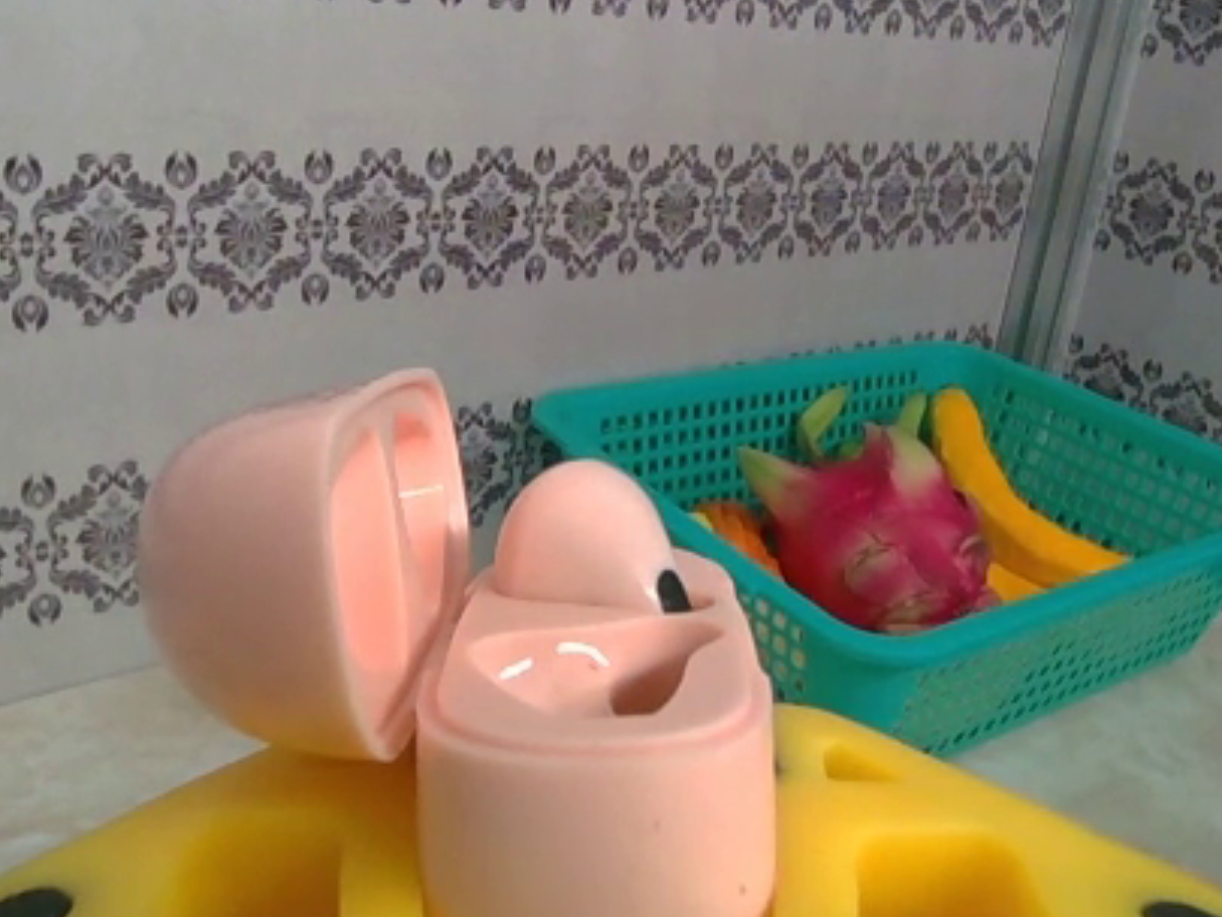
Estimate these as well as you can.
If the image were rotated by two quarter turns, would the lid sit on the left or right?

Right.

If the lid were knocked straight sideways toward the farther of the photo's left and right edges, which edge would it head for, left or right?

Right.

